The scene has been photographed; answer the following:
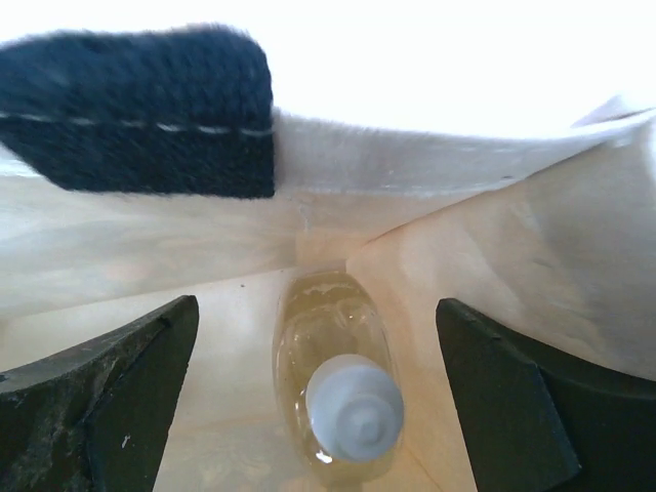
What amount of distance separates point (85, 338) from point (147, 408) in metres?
0.214

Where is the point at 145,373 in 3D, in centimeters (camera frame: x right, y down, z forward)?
(-4.9, 3.3, 10.6)

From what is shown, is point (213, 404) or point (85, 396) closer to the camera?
point (85, 396)

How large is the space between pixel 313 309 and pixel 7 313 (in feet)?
0.757

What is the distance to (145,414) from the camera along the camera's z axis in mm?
107

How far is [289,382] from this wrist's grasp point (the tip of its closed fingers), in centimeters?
3.4

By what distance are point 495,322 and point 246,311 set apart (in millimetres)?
213

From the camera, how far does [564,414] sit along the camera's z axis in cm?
7.3

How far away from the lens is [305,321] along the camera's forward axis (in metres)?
0.159

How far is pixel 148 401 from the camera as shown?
0.108 meters

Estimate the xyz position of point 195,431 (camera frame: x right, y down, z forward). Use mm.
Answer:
(-95, 131, 287)

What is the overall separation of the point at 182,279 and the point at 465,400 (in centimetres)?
20.7

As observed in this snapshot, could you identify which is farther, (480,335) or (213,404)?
(213,404)

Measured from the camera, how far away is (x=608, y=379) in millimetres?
76

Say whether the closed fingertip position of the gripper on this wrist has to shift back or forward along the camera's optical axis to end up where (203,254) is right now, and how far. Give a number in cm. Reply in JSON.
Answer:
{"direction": "forward", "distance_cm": 8.0}

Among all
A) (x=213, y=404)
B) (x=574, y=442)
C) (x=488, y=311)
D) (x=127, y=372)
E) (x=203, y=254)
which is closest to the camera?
(x=574, y=442)

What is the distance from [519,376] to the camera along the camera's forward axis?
0.294 feet

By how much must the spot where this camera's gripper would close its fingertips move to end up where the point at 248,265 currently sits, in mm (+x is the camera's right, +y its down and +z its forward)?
(-49, -9, 120)

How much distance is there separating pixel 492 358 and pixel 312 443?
7.5 cm

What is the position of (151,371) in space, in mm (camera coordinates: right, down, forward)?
(-49, 34, 110)

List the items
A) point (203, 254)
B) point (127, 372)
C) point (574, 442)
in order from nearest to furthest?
point (574, 442)
point (127, 372)
point (203, 254)

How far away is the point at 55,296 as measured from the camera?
0.824 feet

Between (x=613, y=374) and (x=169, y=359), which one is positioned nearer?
(x=613, y=374)

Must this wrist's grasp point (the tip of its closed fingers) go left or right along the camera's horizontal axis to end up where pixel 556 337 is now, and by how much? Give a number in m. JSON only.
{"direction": "right", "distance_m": 0.060}

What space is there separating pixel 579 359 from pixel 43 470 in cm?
10.9

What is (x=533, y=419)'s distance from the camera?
0.083 metres

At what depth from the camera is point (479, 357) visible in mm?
111
